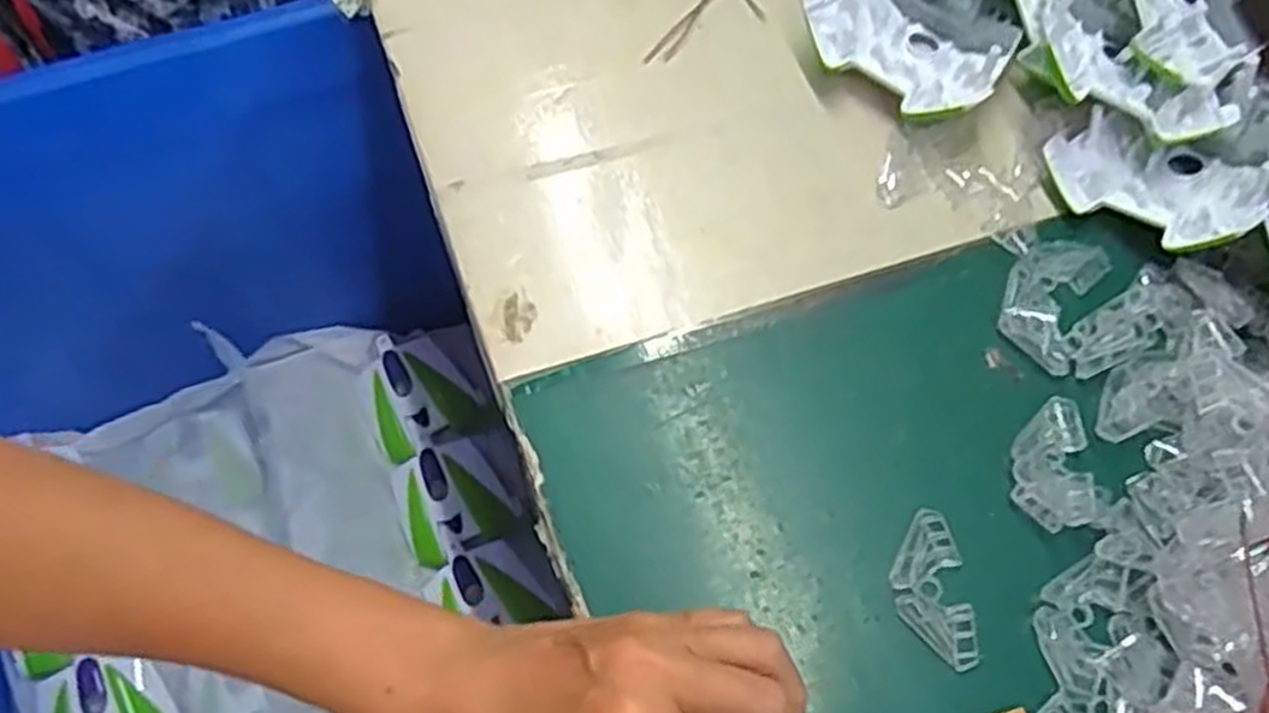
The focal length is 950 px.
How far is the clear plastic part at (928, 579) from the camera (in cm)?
39.0
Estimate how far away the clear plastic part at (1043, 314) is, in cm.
44.2
